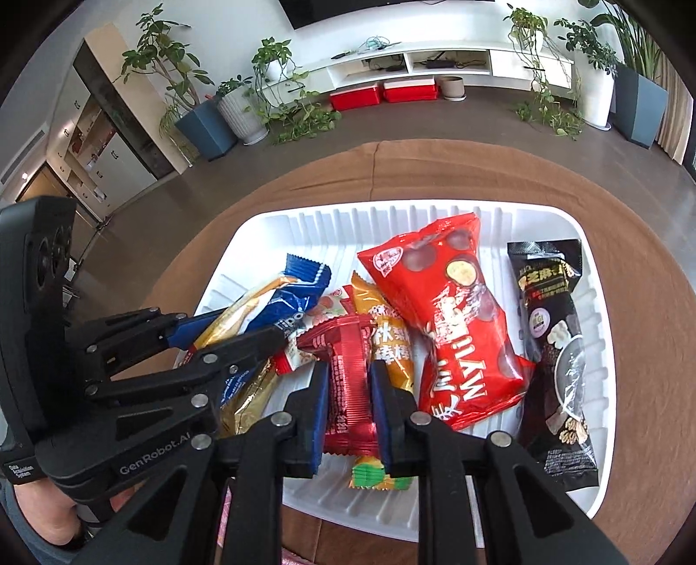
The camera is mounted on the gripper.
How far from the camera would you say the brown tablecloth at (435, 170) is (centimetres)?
Roughly 23.6 centimetres from the viewpoint.
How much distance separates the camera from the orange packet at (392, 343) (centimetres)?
The orange packet at (392, 343) sits about 13.0 centimetres away.
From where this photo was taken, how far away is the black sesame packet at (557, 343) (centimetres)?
9.8 centimetres from the camera.
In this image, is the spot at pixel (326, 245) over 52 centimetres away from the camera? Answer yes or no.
no
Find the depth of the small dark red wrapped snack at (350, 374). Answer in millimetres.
About 108 millimetres from the camera.
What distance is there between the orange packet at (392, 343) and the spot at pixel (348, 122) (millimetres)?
roughly 1784 millimetres
